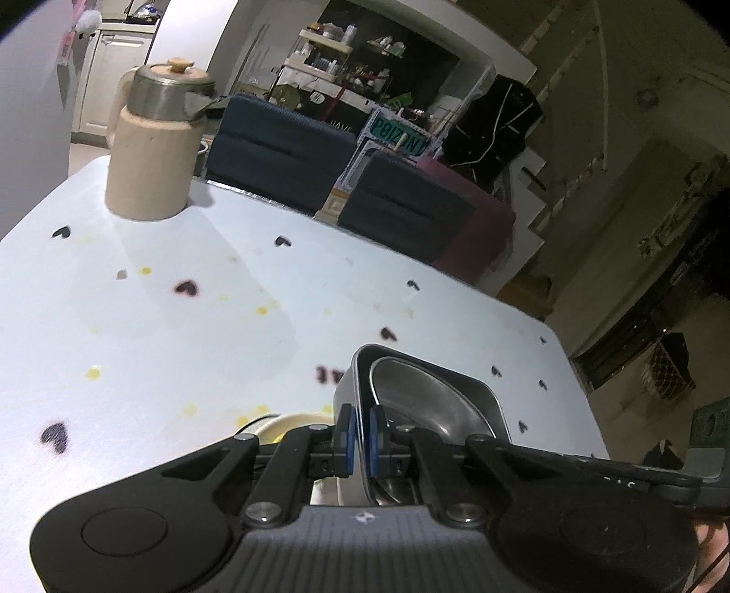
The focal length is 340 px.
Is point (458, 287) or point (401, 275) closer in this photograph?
point (401, 275)

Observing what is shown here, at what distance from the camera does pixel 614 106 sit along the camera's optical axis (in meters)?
1.440

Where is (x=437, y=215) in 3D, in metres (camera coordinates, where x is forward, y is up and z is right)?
(0.999, 0.367, 0.227)

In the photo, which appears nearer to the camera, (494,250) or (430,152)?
(430,152)

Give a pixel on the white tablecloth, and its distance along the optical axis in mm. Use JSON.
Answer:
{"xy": [183, 319], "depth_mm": 346}

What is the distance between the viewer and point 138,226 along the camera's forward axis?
1.282ft

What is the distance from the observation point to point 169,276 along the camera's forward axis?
372mm

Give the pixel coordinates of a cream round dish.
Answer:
[291, 421]

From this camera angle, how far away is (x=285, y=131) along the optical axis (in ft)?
2.534

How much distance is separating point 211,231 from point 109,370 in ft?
0.897

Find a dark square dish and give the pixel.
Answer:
(483,392)

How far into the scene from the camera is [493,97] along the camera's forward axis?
59.53 inches

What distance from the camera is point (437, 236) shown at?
3.476 ft

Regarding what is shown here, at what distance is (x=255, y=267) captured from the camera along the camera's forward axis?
460 mm

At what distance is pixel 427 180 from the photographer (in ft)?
2.988

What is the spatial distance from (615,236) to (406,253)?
2380 millimetres

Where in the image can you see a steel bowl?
[424, 401]

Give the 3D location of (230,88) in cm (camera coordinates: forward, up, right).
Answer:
(171.2, 163.5, -89.4)

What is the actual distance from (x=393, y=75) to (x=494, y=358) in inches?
76.36

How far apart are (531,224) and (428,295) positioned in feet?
6.732

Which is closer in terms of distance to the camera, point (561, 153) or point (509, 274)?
point (561, 153)
